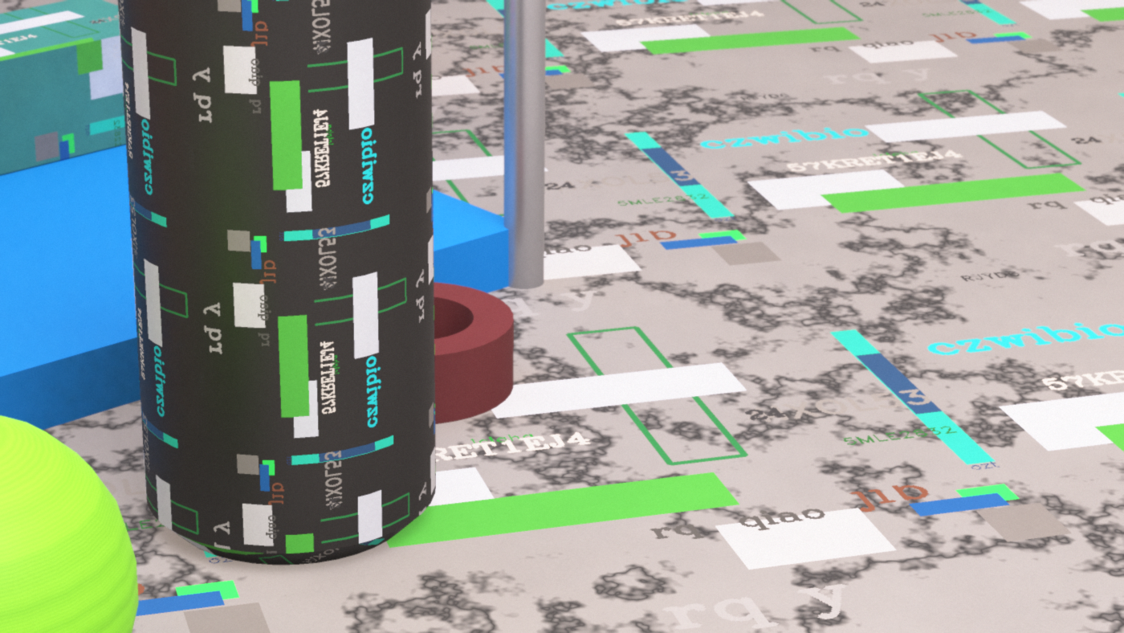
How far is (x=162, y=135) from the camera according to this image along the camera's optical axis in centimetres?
54.1

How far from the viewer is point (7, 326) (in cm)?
66.2

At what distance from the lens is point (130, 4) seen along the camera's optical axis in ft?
1.766

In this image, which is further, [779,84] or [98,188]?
[779,84]

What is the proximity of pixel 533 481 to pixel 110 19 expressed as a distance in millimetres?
266

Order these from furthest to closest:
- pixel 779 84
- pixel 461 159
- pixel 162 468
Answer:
pixel 779 84 > pixel 461 159 > pixel 162 468

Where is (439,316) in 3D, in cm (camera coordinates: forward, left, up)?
(68.2, 3.3, 0.0)

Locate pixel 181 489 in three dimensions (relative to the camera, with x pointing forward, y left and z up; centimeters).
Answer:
(57.2, 8.5, -3.9)

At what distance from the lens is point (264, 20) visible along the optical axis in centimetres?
52.3

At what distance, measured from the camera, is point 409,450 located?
22.71 inches

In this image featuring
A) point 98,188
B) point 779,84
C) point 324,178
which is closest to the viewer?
point 324,178

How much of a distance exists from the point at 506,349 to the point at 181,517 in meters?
0.117

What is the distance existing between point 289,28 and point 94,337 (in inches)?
6.26

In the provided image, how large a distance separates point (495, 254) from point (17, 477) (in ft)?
0.918

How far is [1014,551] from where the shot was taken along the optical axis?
586 mm

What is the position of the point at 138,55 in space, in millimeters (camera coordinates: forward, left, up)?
(540, 90, 55)

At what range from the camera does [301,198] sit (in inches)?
21.21

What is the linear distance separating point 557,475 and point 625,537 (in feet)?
0.121

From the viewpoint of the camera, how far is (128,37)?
0.543m

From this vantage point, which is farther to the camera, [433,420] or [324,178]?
[433,420]

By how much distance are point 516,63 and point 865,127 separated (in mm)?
210

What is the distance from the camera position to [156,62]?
1.757 ft

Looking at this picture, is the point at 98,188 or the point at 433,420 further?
the point at 98,188
